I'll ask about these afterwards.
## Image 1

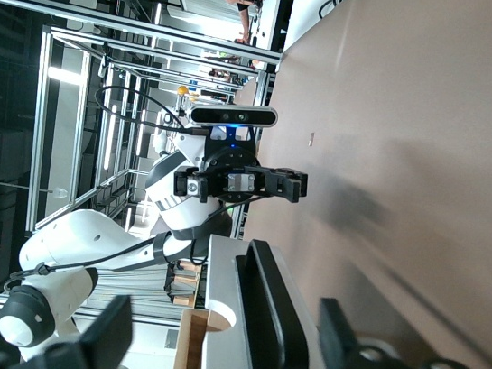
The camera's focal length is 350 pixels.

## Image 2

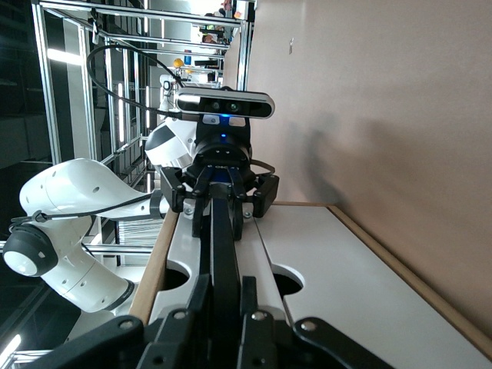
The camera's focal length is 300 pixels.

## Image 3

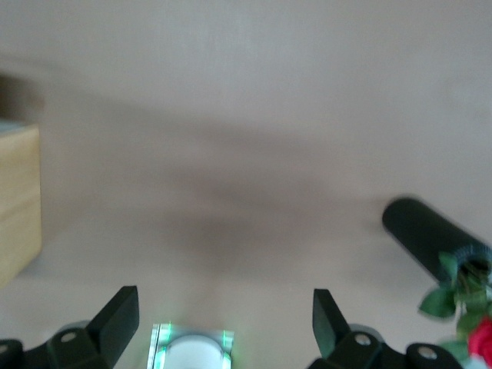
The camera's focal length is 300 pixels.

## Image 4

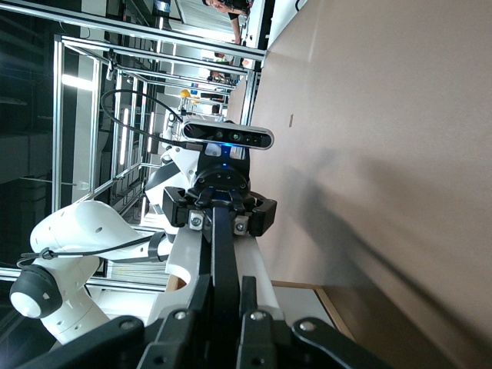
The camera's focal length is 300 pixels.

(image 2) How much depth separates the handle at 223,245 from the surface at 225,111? ~137 mm
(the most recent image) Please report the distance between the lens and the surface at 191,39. ~1229 mm
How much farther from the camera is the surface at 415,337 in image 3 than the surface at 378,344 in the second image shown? 585 mm
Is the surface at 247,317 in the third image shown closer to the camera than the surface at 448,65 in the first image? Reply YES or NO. NO
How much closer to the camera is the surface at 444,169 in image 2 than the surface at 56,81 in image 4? 1661 mm
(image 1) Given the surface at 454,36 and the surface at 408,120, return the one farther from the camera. The surface at 408,120
